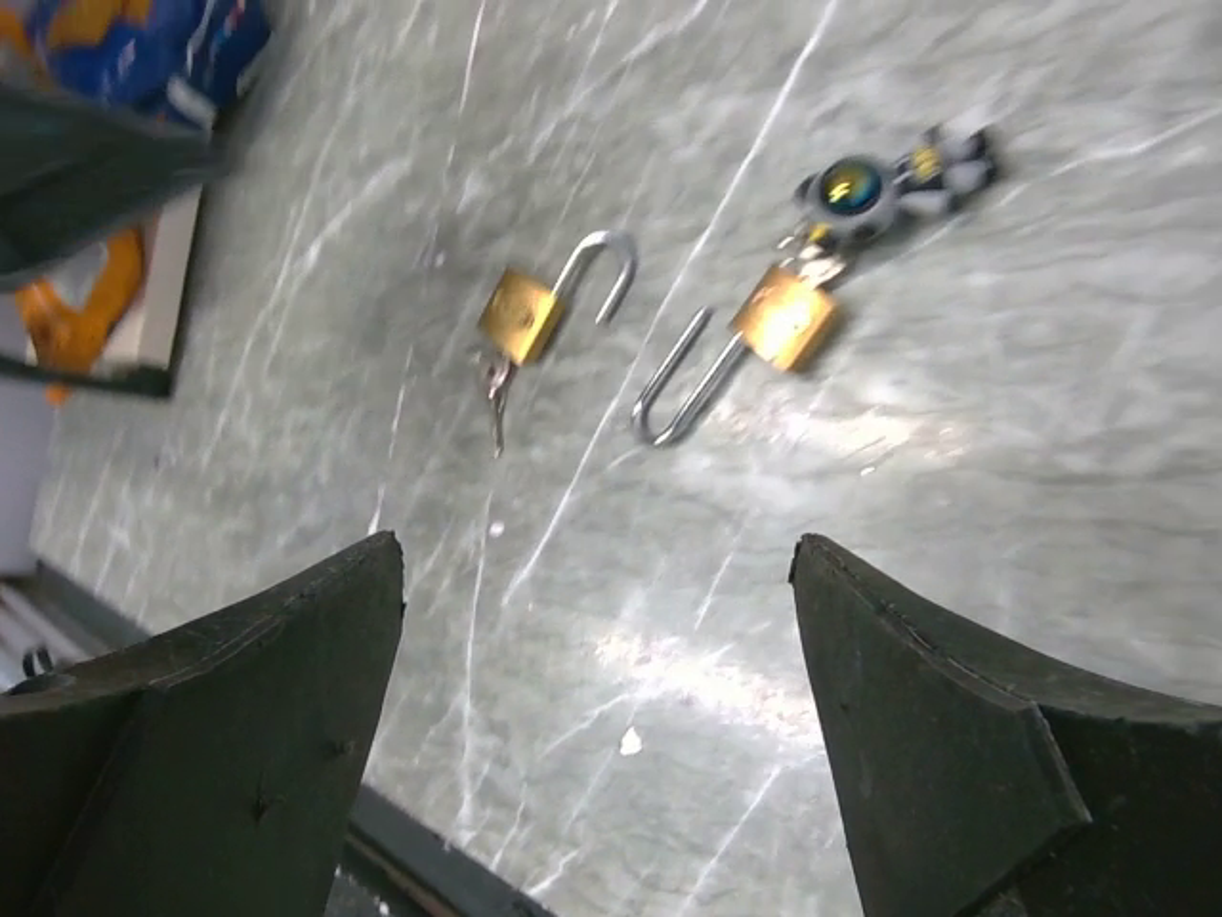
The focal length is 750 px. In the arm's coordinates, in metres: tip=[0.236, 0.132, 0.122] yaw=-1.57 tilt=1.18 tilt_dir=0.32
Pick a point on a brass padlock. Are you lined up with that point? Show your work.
Brass padlock: pixel (783, 323)
Where the gripper would land, going straight down: (828, 569)
Offset right in the picture ≈ -0.005 m
Offset up in the picture ≈ 0.079 m
Picture right, in the arm's axes = (cos(yaw), sin(yaw)) = (cos(-1.57), sin(-1.57)) = (0.001, -1.000)
Picture up, in the arm's axes = (-sin(yaw), cos(yaw)) = (1.000, 0.001)
Move = offset right × picture right + offset up × picture up = -0.005 × (0.001, -1.000) + 0.079 × (1.000, 0.001) = (0.079, 0.005) m
Goal = tip + move = (0.236, 0.132) + (0.079, 0.005) = (0.315, 0.137) m
Distance to move = √(0.079² + 0.005²) = 0.079 m
Lined up (within 0.02 m)? 0.079 ≥ 0.02, so no
